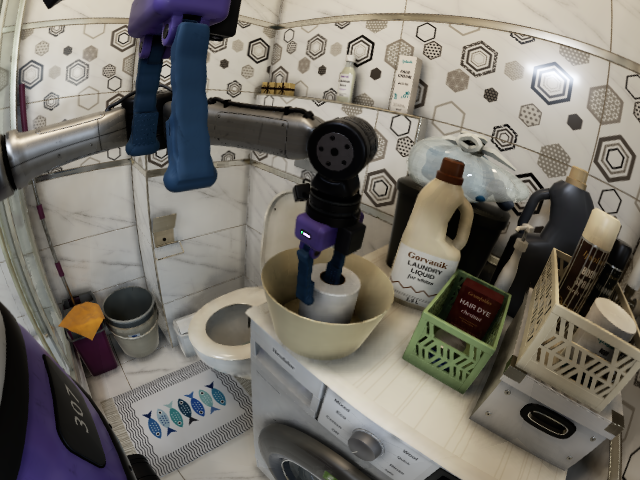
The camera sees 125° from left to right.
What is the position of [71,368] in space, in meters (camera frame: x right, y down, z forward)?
(-1.032, 0.533, 0.822)

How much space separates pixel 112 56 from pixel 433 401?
4.829ft

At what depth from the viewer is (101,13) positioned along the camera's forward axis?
67.1 centimetres

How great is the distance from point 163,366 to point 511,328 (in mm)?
1442

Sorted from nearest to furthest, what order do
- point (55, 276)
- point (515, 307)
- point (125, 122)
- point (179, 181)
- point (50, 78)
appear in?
point (179, 181), point (125, 122), point (515, 307), point (50, 78), point (55, 276)

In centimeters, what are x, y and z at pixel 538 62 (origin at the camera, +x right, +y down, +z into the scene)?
(53.9, -43.8, 48.5)

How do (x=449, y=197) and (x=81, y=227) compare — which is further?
(x=81, y=227)

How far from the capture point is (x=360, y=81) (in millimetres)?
853

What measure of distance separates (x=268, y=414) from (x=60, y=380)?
50.2cm

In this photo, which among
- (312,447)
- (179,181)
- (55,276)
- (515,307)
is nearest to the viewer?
(179,181)

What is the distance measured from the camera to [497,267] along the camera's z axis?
0.600 m

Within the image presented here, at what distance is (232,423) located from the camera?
1.035 metres

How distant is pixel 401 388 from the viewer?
1.278 ft

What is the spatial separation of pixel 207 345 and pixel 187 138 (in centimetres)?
94.4

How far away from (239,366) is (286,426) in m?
0.459

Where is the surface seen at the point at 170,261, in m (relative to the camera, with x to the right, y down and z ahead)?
(-0.649, 0.093, 1.157)

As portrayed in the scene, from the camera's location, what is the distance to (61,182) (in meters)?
0.864

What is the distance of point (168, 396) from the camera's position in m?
1.071

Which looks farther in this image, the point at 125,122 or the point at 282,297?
the point at 282,297

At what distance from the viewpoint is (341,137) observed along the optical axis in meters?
0.285

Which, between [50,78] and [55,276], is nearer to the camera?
[50,78]

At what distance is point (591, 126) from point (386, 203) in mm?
623

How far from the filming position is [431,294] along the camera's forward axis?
0.542 meters
